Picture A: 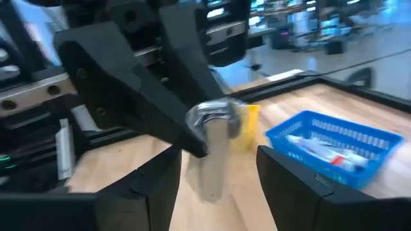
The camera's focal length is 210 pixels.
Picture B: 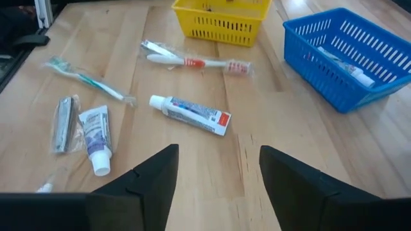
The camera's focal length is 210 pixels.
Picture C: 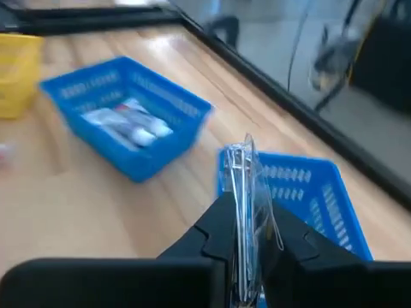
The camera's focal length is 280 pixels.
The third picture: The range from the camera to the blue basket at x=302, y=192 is 0.3 m.
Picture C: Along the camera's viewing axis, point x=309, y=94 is 2.1 m out.
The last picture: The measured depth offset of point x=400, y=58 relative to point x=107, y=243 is 1.6 m.
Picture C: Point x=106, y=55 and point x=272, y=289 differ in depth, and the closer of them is point x=272, y=289.
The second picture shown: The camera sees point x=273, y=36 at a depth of 0.4 m.
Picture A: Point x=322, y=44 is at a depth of 3.7 m.
